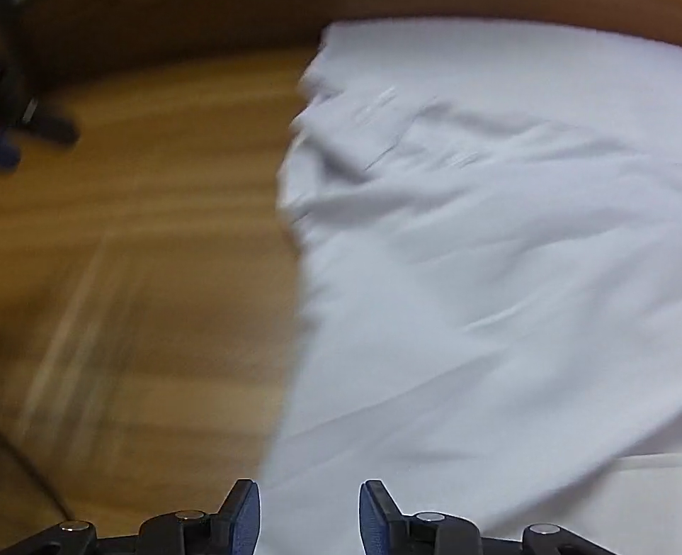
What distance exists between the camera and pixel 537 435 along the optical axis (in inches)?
7.75

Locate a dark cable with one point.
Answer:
(0, 439)

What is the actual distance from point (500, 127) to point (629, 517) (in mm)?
268

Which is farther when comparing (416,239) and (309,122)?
(309,122)

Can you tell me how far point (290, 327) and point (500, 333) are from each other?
107 mm

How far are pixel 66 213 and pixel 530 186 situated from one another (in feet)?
1.157

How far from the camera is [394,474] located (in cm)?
19.8

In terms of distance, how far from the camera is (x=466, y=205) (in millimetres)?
291

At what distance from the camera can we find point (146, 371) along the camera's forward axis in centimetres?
26.8

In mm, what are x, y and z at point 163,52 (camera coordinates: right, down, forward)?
(-189, -257, 520)

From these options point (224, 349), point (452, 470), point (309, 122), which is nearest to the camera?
point (452, 470)

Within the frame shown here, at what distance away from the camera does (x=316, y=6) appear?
1.544ft

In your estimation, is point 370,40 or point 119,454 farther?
point 370,40

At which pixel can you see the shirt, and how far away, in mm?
[571,286], 243 mm

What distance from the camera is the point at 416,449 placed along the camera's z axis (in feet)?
0.667

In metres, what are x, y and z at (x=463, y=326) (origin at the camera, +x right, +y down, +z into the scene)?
(0.057, 0.022, 0.239)

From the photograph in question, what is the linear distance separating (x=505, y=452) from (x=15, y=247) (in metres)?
0.401

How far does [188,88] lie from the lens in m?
0.502

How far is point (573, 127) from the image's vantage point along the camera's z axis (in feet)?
1.121
